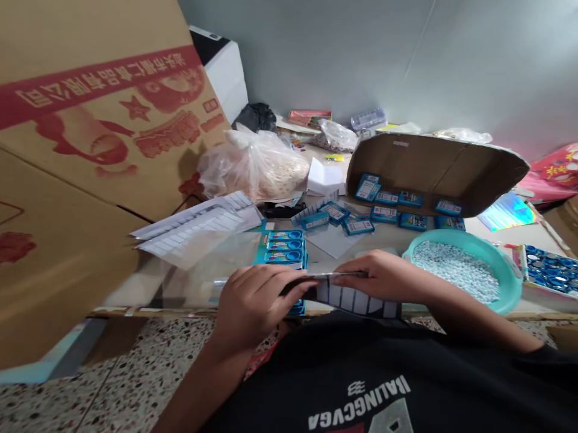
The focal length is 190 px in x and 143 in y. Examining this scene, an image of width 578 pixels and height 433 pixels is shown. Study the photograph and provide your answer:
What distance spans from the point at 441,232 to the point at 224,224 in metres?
0.747

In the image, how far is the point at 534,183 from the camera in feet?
2.864

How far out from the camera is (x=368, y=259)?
21.4 cm

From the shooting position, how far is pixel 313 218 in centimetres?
63.8

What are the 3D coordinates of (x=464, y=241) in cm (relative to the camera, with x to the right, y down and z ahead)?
(58.1, 11.2, 51.2)

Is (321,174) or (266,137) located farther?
(321,174)

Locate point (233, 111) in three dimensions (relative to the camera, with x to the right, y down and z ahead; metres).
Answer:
(-0.233, -0.626, 0.942)

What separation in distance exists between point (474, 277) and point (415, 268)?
0.499 m

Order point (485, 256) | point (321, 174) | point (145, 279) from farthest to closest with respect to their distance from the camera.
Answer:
point (321, 174) > point (145, 279) > point (485, 256)

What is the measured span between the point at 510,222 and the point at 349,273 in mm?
931

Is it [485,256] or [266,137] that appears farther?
[266,137]

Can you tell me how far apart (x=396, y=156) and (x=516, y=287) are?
672mm

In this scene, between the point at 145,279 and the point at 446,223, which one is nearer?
the point at 446,223

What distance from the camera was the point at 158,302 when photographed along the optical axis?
615 mm

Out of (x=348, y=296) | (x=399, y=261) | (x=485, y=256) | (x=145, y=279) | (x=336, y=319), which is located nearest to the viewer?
(x=399, y=261)

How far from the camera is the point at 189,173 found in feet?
2.403

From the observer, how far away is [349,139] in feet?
2.942

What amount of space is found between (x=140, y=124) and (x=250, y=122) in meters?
0.500

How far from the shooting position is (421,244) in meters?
0.539

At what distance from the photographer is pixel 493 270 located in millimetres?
441

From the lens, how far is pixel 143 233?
65.7 centimetres

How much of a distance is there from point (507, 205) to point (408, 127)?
0.724 meters

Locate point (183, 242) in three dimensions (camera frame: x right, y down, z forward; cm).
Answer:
(-31.3, 11.0, 70.0)
